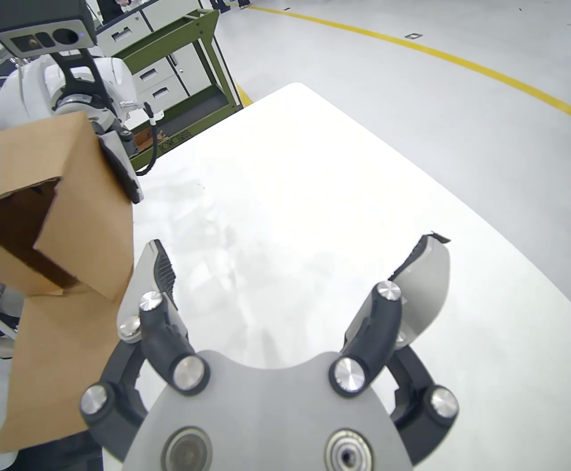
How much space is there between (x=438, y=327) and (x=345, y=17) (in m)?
3.282

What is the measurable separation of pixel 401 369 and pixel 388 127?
1.459 m

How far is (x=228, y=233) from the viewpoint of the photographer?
37.9 centimetres

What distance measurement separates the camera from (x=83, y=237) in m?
0.114

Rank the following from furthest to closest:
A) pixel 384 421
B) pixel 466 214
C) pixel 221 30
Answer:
pixel 221 30 → pixel 466 214 → pixel 384 421

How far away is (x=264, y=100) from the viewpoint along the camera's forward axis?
572 mm

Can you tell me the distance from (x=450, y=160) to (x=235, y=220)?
116.0 centimetres

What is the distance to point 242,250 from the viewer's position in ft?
1.156

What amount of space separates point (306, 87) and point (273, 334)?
57.3cm

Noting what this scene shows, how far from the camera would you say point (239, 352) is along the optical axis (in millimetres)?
273

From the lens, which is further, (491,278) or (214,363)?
(491,278)

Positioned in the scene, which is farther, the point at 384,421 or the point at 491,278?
the point at 491,278

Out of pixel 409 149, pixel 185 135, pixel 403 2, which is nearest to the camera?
pixel 185 135

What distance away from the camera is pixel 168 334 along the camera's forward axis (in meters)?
0.072

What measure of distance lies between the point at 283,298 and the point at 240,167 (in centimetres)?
29.5

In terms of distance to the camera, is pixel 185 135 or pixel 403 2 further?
pixel 403 2

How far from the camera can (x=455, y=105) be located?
1145mm

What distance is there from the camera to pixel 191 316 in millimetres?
321

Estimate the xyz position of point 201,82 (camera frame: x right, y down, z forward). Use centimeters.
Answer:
(-54.8, -107.3, 156.7)

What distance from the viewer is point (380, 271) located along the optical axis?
0.269 m

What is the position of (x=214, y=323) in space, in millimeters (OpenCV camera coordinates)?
(-87, 142, 304)

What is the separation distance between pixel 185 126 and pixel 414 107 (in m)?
1.336

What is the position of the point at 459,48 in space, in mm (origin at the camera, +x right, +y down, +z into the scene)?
(1386, -1313, 1389)
